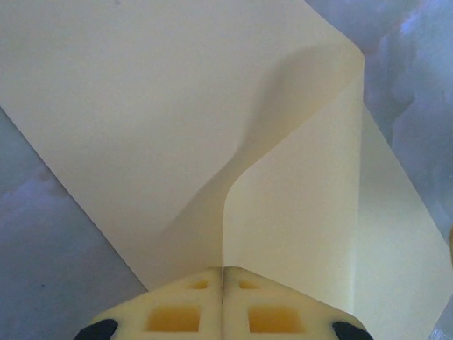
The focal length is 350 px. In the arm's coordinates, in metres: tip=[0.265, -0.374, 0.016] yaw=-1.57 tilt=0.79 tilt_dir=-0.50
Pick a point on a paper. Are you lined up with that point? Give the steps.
Paper: pixel (173, 80)
Going straight down, the gripper lands at: (219, 263)
Error right in the picture ≈ -0.016 m
Error up in the picture ≈ 0.051 m
Picture right, in the arm's axes = (cos(yaw), sin(yaw)) = (cos(-1.57), sin(-1.57)) = (0.001, -1.000)
Picture up, in the arm's axes = (-sin(yaw), cos(yaw)) = (1.000, 0.001)
Move = error right * picture right + error up * picture up = -0.016 * (0.001, -1.000) + 0.051 * (1.000, 0.001) = (0.051, 0.016) m
Goal = tip + move = (0.265, -0.374) + (0.051, 0.016) = (0.316, -0.358) m
Distance to move = sqrt(0.051^2 + 0.016^2) = 0.053 m
Lined up (within 0.02 m)? 0.053 >= 0.02, so no
